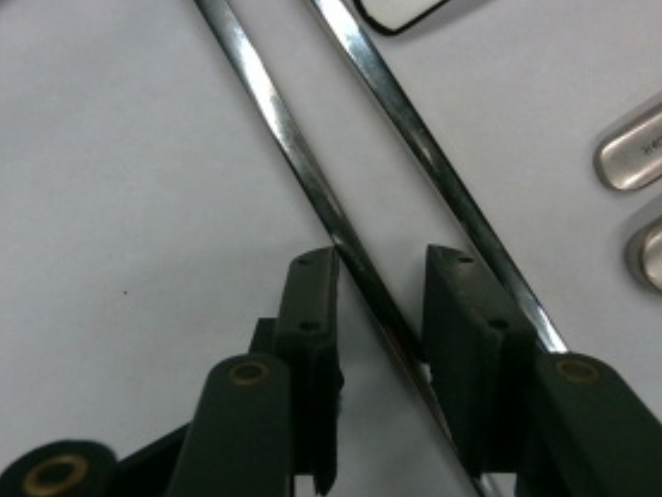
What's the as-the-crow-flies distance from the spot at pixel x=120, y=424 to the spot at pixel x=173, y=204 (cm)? 4.7 centimetres
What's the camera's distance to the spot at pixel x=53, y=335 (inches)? 4.2 inches
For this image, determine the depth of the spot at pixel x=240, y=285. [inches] 4.2 inches
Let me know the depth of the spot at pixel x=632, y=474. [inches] 2.0 inches
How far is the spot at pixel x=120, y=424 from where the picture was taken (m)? 0.108 metres
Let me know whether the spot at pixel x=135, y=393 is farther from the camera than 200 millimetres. no
